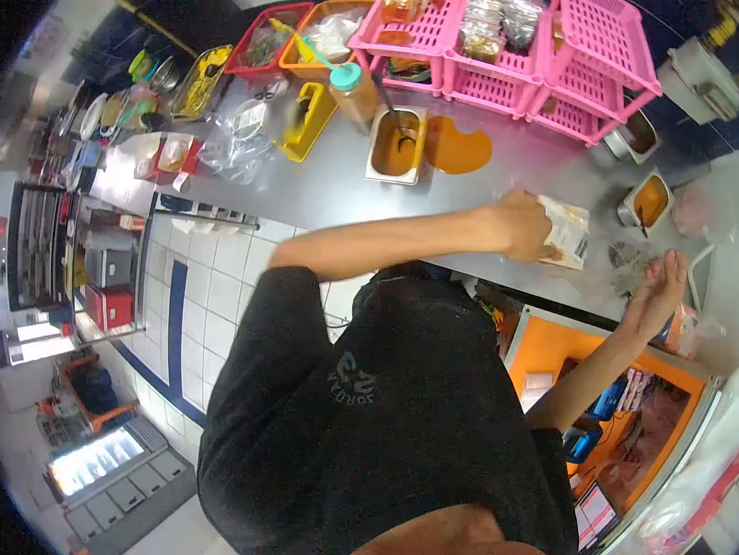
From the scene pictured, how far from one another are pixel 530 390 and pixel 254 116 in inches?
38.48

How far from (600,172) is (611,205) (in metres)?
0.10

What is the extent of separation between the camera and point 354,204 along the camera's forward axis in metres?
0.68

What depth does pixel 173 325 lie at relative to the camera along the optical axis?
1.91 m

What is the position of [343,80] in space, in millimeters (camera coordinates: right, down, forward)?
(-56, -350, 420)

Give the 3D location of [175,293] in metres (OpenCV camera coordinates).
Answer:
(-1.548, 0.129, 1.873)

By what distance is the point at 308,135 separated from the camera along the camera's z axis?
2.065 ft

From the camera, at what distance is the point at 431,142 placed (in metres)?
0.60

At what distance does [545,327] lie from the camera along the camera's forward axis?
1.834ft

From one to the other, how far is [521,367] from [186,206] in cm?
150.4

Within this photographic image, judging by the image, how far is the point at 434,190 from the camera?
621 millimetres

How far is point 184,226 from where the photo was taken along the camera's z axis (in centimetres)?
120.6

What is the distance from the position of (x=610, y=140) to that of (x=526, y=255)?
55.4 centimetres

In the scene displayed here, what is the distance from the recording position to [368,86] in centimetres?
47.5

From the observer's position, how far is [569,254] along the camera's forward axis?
1.262 ft

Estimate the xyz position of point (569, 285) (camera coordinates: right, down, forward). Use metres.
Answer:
(0.439, 0.018, 0.517)
